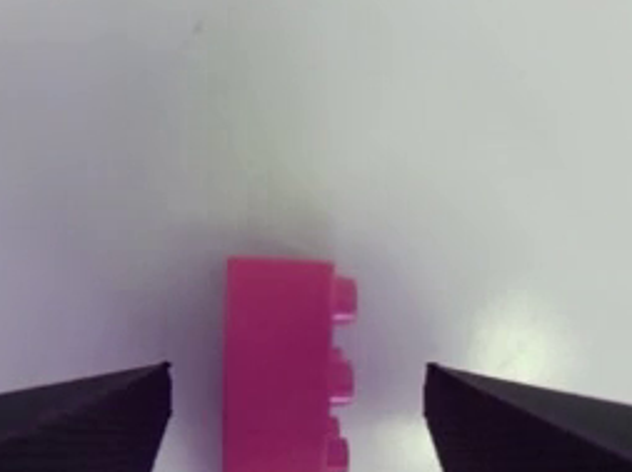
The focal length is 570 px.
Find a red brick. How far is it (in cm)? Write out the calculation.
Pixel: (286, 418)
Edges: (223, 417), (338, 417)
Span in the image = 338 - 223 = 115 px
Actual span ≈ 2.1 cm
Distance = focal length × actual span / span in the image = 570 × 2.1 / 115 = 10.4 cm
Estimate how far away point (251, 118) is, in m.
0.13
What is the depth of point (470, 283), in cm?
13.1
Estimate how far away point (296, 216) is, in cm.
13.0
